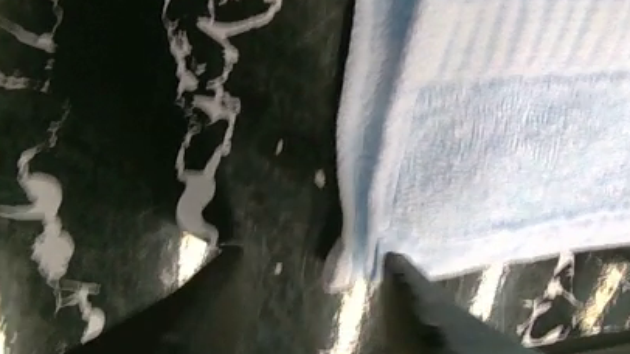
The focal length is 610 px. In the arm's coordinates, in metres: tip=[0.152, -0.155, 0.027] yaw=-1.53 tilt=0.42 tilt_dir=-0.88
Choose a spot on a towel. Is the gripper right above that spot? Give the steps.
Towel: at (582, 61)
Where the gripper would land: (296, 233)
Error right in the image: about 0.073 m
Error up in the image: about 0.042 m
Image right, in the arm's axes = (cos(yaw), sin(yaw)) = (cos(-1.53), sin(-1.53)) = (0.041, -0.999)
Image up, in the arm's axes = (-sin(yaw), cos(yaw)) = (0.999, 0.041)
Move = error right * image right + error up * image up = 0.073 * (0.041, -0.999) + 0.042 * (0.999, 0.041) = (0.045, -0.071) m
Target = tip + move = (0.152, -0.155) + (0.045, -0.071) = (0.197, -0.226) m
Length of the move = sqrt(0.045^2 + (-0.071)^2) = 0.084 m
Lined up (within 0.02 m)? 0.084 >= 0.02, so no
